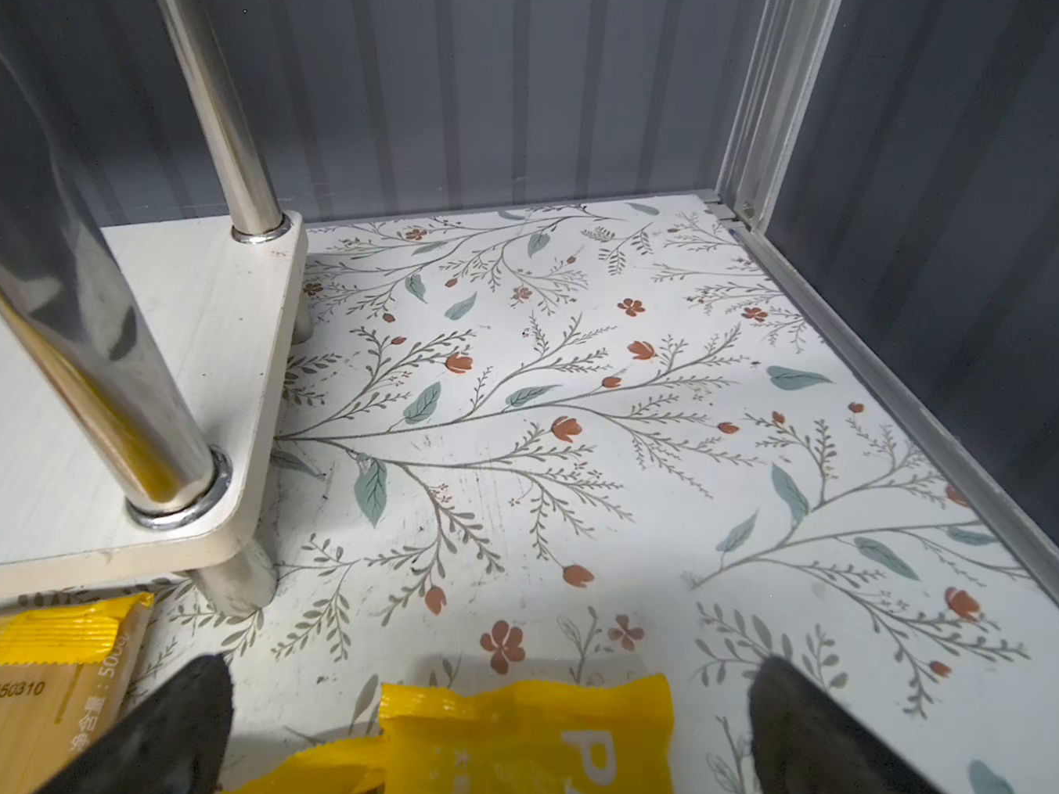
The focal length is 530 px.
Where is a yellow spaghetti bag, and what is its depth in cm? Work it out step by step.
Location: (530, 770)
Edge pixels: (387, 779), (668, 770)
Size in the image = sqrt((668 - 387)^2 + (779 - 770)^2) = 281 px
True size ≈ 8.0 cm
Depth = focal length * true size / size in the image = 530 * 8.0 / 281 = 15.1 cm
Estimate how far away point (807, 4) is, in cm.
37.5
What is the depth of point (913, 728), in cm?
17.2
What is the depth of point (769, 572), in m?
0.210
